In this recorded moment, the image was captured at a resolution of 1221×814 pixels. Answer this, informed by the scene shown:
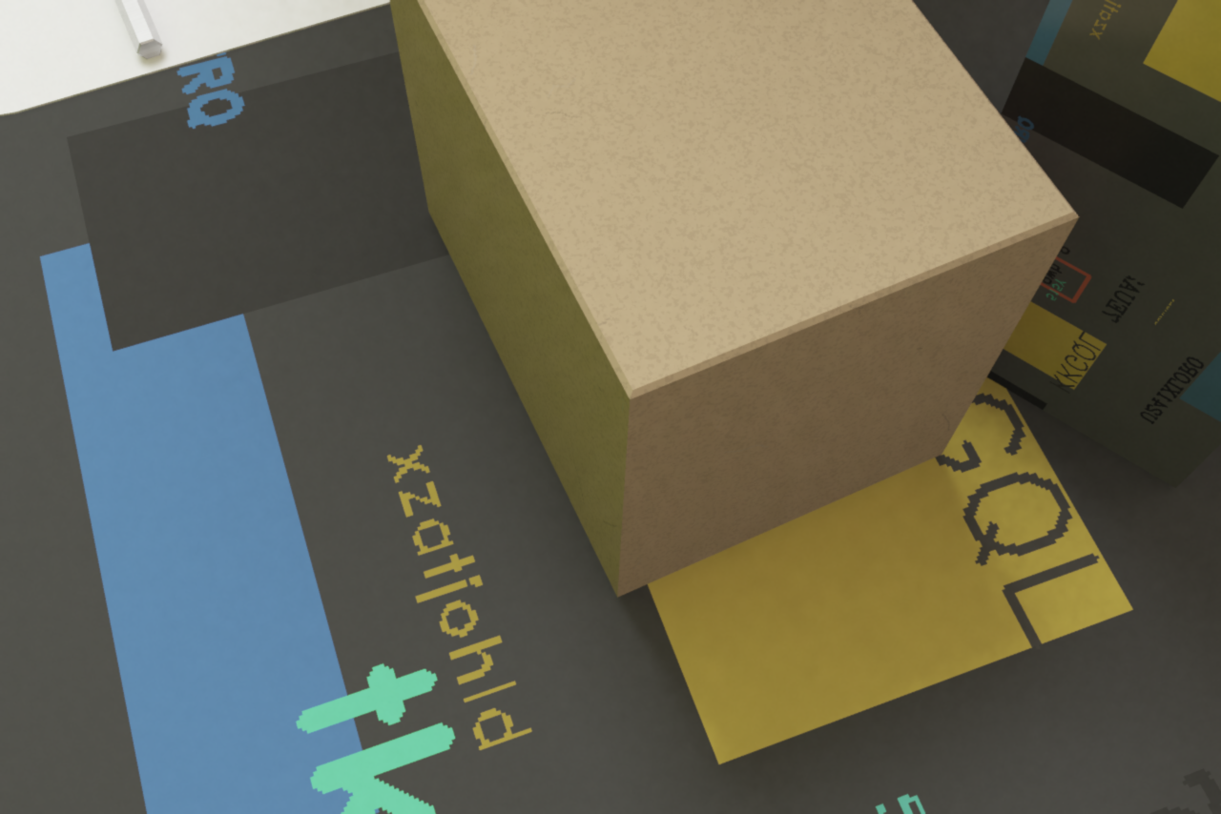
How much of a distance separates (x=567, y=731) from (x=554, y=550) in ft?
0.117

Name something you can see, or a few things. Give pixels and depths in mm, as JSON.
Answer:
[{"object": "box", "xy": [724, 246], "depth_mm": 184}]

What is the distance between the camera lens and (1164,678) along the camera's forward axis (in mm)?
241

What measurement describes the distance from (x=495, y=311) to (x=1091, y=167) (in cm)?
11.3

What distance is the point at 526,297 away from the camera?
0.216 metres

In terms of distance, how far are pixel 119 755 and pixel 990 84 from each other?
243 millimetres

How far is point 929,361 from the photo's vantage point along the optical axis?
0.212m

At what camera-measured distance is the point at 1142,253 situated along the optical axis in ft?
0.710

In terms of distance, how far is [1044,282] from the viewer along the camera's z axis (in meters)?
0.237

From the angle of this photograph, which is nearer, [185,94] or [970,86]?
[970,86]

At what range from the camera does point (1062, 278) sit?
23.3 cm

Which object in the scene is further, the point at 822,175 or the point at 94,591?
the point at 94,591

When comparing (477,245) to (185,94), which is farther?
(185,94)

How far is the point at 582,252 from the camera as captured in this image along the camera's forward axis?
18.3 cm

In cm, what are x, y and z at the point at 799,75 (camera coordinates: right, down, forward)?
(3.0, -5.2, 19.9)

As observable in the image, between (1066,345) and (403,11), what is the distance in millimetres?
140

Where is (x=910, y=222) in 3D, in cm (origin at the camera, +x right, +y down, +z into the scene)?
(4.4, -2.7, 18.7)

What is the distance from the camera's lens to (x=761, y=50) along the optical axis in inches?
7.93
